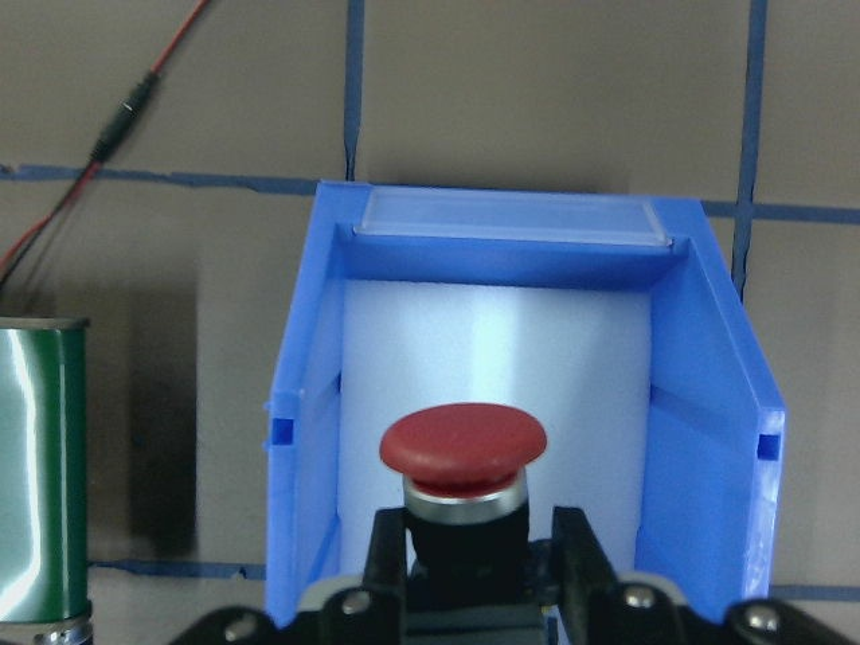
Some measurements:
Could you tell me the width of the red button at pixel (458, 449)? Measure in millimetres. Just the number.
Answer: 39
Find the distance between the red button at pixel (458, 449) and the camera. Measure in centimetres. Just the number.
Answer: 14.4
